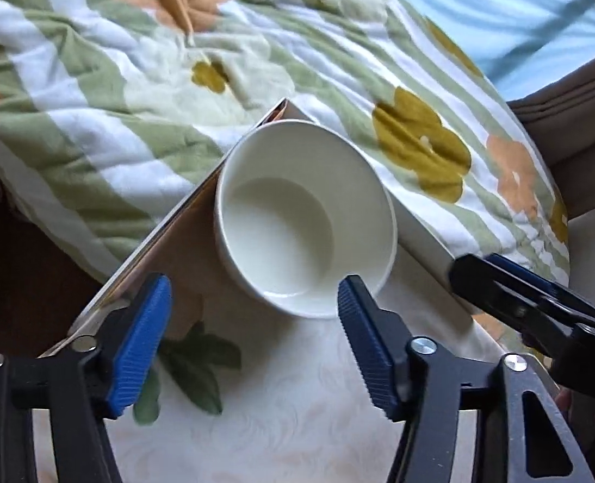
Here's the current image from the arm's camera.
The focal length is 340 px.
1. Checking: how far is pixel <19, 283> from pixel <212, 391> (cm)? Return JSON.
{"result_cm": 74.8}
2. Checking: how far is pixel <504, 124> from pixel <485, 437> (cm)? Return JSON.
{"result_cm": 104.8}
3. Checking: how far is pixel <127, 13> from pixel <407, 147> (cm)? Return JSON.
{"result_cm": 56.5}
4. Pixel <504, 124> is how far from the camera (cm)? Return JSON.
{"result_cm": 83.9}
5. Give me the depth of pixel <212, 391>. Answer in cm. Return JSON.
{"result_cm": 18.0}
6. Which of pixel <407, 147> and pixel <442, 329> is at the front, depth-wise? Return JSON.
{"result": "pixel <442, 329>"}
